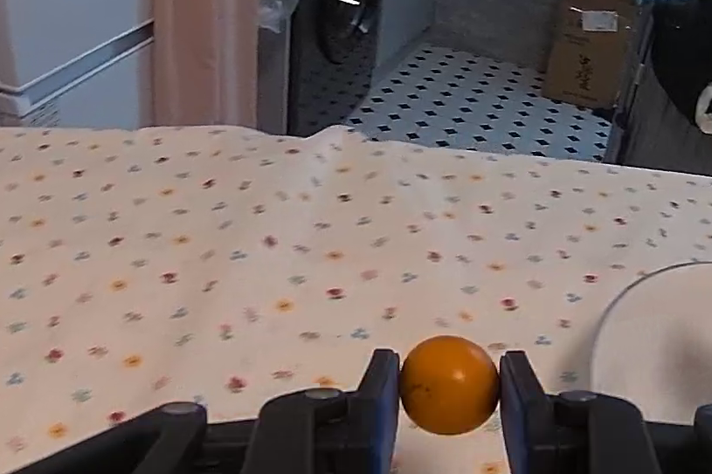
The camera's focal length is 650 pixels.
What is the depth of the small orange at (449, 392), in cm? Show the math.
Actual size ≈ 2.2 cm
Opposite edges: (449, 335), (449, 436)
Size in the image = 436 - 335 = 101 px
Distance = focal length × actual size / size in the image = 650 × 2.2 / 101 = 14.2 cm
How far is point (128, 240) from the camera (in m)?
0.32
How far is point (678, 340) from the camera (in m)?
0.29
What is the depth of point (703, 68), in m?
1.08
